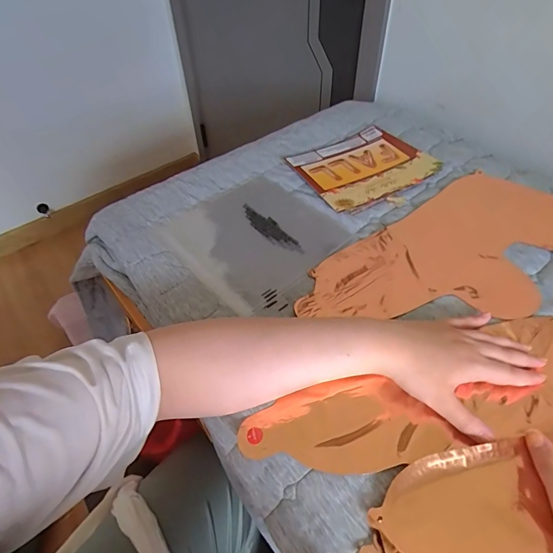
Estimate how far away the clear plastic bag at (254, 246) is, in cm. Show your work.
Endpoints: (176, 215), (290, 310)
Real size: about 20.5 cm
Size in the image = sqrt((290 - 176)^2 + (310 - 215)^2) = 148 px
Focal length: about 380 px
Depth = focal length * real size / size in the image = 380 * 20.5 / 148 = 52.6 cm
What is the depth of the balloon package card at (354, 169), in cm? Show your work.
Endpoints: (285, 158), (441, 165)
Real size: about 25.9 cm
Size in the image = sqrt((441 - 285)^2 + (165 - 158)^2) = 156 px
Depth = focal length * real size / size in the image = 380 * 25.9 / 156 = 63.1 cm
